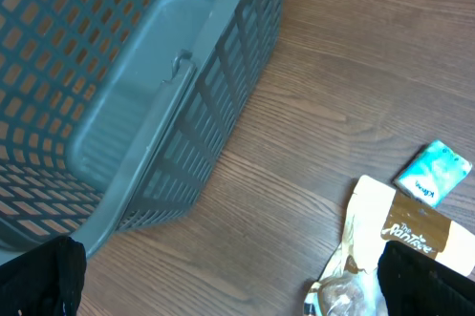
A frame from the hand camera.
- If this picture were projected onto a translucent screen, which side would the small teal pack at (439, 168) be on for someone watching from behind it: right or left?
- Left
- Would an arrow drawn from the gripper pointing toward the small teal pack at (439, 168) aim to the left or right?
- Right
